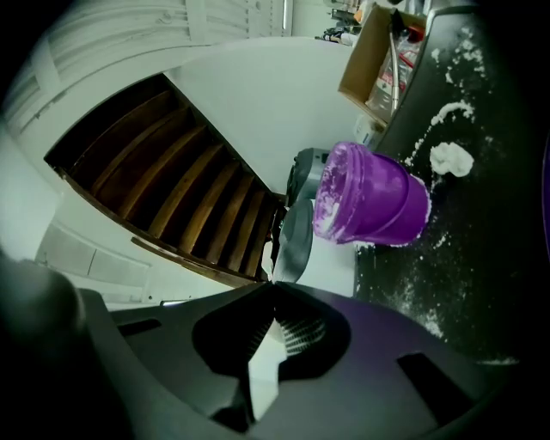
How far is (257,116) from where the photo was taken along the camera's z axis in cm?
101.1

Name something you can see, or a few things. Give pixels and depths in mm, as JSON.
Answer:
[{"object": "tub", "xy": [369, 197], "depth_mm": 129}]

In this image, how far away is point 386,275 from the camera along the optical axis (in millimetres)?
195

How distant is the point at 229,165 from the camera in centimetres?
142.7

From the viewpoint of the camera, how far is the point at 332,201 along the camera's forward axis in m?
0.283

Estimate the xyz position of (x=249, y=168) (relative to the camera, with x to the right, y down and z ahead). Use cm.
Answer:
(-32.2, -63.4, 158.1)

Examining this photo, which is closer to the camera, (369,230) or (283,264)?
(369,230)

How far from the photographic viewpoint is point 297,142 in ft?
3.761

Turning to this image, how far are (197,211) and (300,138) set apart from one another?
3.896 feet

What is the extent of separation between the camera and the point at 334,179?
0.269 meters

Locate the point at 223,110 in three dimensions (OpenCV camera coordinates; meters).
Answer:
(-0.496, -1.044, 1.001)

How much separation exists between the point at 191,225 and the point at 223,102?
118.7cm

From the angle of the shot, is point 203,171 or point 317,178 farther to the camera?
point 203,171

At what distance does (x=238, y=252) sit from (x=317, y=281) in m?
1.112

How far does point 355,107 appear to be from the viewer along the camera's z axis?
735 mm

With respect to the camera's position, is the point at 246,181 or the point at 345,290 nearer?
the point at 345,290

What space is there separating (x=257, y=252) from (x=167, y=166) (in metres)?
1.338

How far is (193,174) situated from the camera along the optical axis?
3.394 feet
